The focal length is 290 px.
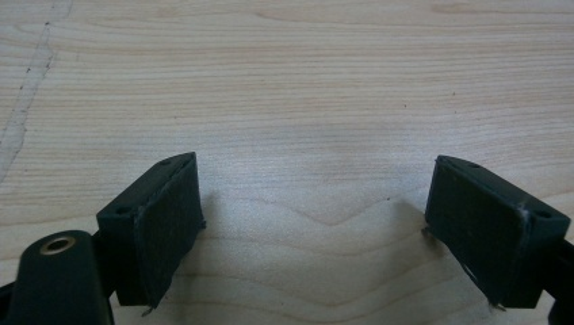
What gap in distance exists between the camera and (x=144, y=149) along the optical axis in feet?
0.412

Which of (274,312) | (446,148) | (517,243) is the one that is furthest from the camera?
(446,148)

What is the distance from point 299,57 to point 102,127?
0.098 meters

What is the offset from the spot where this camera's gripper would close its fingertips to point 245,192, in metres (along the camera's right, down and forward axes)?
(-0.026, 0.005, 0.006)

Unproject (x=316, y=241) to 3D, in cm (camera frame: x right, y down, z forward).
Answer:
(1.1, 3.0, 11.2)

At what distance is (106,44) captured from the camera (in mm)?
150

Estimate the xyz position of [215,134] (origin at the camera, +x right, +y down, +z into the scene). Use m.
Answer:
(-0.031, -0.012, 0.130)

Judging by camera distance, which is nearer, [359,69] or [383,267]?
[383,267]

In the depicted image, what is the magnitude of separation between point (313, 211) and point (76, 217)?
0.092 metres

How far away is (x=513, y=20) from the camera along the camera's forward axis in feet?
0.538

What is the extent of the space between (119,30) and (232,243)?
12.9 cm

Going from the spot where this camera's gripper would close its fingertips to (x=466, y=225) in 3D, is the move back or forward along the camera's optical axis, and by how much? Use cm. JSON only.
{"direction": "back", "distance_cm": 3.3}

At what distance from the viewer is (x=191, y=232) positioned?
0.285 feet

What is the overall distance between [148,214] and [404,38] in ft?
0.496

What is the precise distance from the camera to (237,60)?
0.484 feet

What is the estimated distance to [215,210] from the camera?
0.116 meters

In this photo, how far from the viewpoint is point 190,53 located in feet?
0.488

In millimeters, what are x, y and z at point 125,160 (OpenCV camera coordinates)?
(-68, -1, 123)

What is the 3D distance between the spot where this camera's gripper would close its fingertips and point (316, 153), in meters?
0.018

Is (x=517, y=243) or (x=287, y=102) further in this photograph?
(x=287, y=102)

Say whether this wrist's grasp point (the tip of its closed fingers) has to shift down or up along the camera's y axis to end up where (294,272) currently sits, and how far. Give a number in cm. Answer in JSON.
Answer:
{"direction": "down", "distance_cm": 3.3}

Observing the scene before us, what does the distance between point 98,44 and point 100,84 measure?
2.7 centimetres

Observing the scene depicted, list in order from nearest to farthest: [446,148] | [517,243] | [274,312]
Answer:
1. [517,243]
2. [274,312]
3. [446,148]

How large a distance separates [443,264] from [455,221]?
0.035 m

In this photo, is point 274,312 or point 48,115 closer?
point 274,312

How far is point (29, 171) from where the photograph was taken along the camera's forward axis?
120 millimetres

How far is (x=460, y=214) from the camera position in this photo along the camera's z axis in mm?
82
